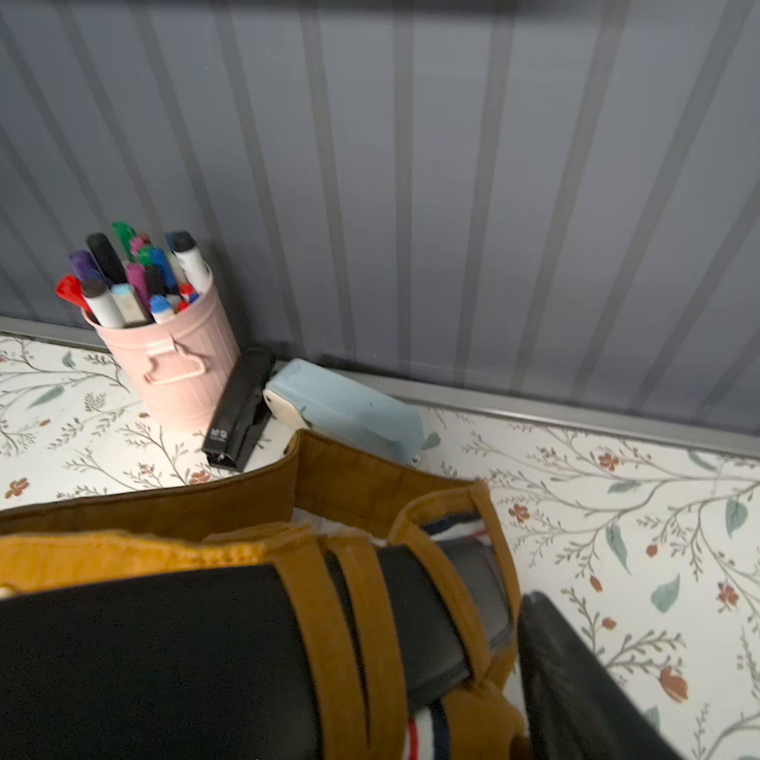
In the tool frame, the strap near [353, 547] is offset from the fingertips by 1.1cm to the left, 2.2cm up and 0.2cm back.
